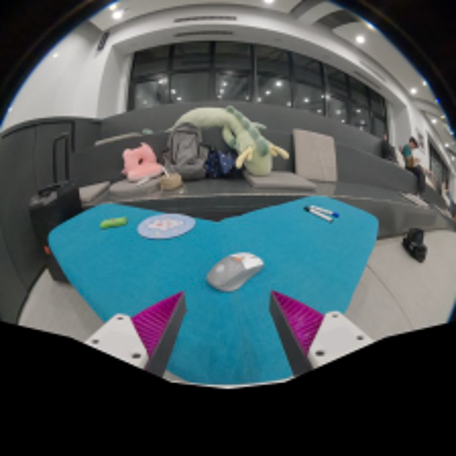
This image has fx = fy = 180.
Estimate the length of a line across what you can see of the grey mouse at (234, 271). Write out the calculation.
Real size ~ 6.0 cm
Edges: (224, 259), (244, 282)
Size in the image = sqrt((244 - 224)**2 + (282 - 259)**2) = 30 px
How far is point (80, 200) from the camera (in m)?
0.77
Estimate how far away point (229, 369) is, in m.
0.18
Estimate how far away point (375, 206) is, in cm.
106.4
